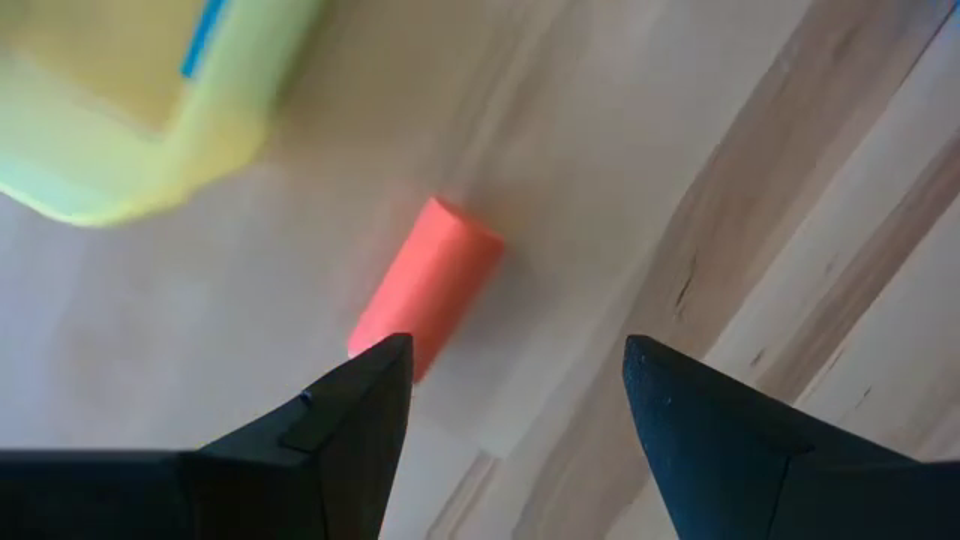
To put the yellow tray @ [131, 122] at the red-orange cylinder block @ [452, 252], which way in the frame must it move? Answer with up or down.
Down
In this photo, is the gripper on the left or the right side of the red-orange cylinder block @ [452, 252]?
Right
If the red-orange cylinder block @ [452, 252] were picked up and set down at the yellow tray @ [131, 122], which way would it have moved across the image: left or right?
Left
